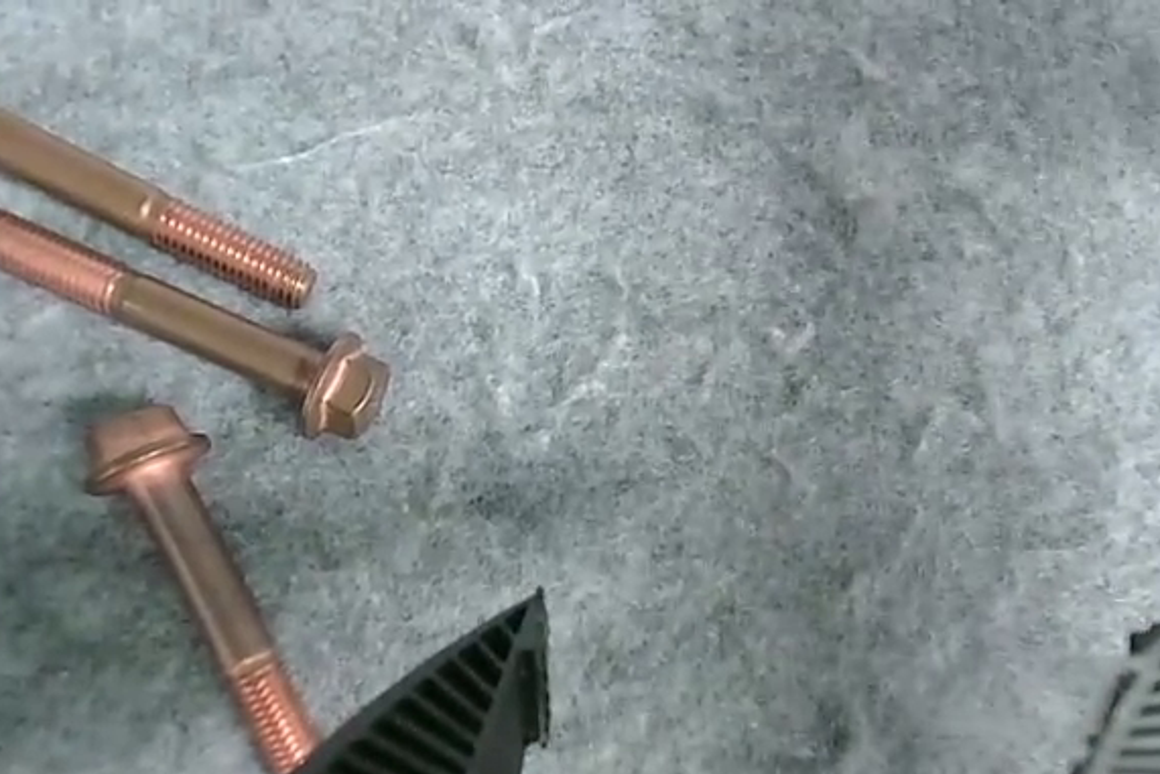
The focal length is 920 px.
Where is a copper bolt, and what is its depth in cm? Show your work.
Position in the image: (340, 384)
Endpoints: (1, 269), (381, 402)
Size in pixels = sqrt((381 - 1)**2 + (402 - 269)**2) = 403 px
Real size ~ 7.0 cm
Distance = focal length * real size / size in pixels = 920 * 7.0 / 403 = 16.0 cm
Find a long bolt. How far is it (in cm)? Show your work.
Position in the image: (145, 452)
Endpoints: (116, 416), (306, 709)
Size in pixels = sqrt((306 - 116)**2 + (709 - 416)**2) = 349 px
Real size ~ 5.9 cm
Distance = focal length * real size / size in pixels = 920 * 5.9 / 349 = 15.6 cm
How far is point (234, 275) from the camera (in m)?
0.169
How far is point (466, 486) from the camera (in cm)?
17.6
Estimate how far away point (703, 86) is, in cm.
20.8
